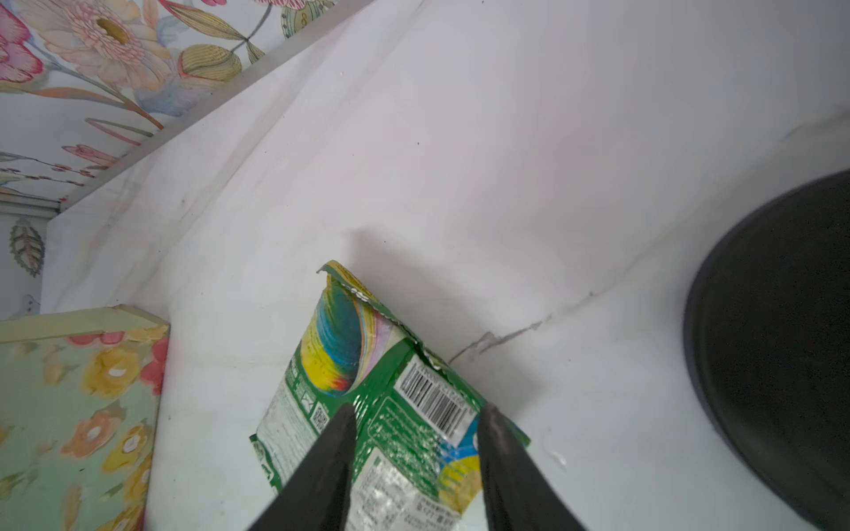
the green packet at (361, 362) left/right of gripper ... left
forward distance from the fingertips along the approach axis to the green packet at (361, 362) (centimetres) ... 4.7
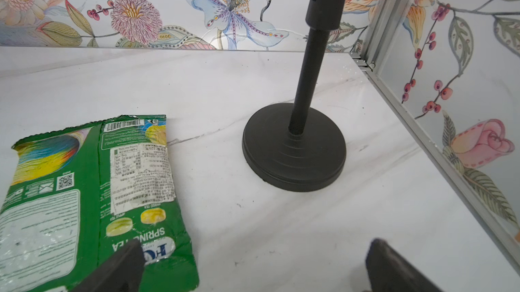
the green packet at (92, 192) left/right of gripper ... left
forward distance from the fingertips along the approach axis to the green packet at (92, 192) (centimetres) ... 7.6
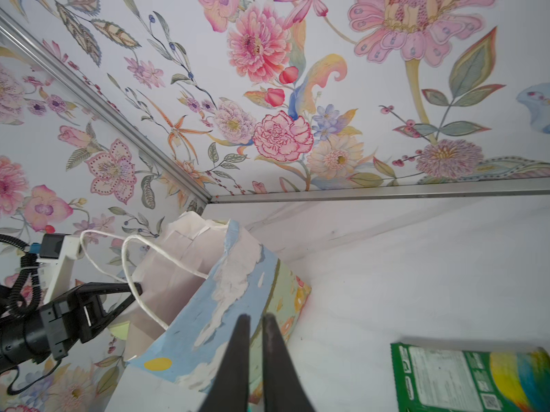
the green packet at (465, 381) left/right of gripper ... right
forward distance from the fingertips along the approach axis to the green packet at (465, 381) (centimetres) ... 8.1
